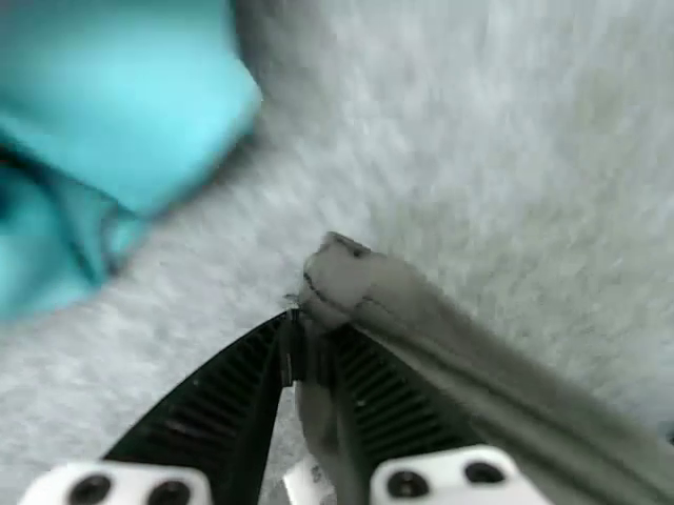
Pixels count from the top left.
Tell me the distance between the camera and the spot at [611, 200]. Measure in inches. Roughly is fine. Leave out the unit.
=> 6
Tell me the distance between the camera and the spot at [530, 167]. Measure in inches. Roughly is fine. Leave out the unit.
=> 6
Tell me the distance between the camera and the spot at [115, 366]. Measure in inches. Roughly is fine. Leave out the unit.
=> 6
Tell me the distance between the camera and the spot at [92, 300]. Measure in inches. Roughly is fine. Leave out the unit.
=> 6
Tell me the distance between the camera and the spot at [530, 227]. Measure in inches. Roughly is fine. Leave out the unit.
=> 6
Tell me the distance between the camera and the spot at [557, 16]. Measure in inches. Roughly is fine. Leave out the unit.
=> 6
